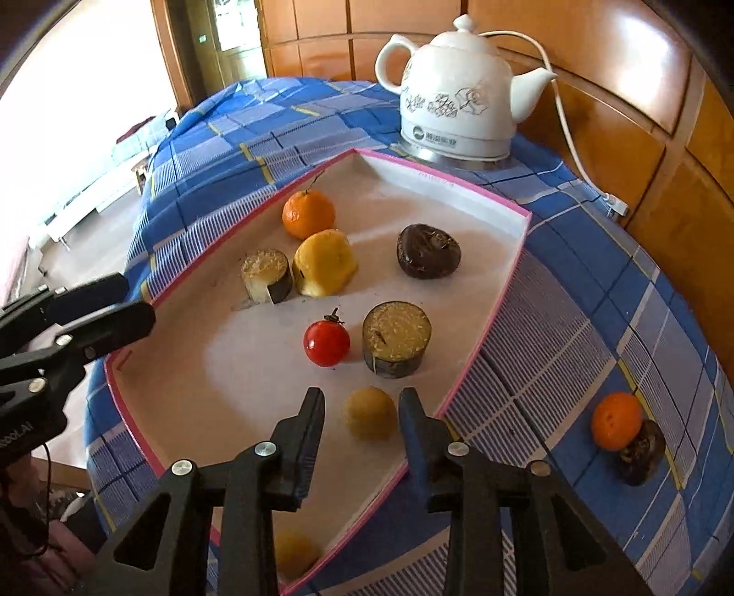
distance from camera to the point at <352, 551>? 10.9 cm.
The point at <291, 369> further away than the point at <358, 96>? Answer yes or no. No.
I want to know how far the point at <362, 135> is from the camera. 32.8 cm.
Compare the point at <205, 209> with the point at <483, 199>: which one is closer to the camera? The point at <483, 199>.
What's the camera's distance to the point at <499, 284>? 18.4 cm.
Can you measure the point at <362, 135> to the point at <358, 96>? 27.4 cm.
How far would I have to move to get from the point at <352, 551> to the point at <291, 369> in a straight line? 11.1 cm.
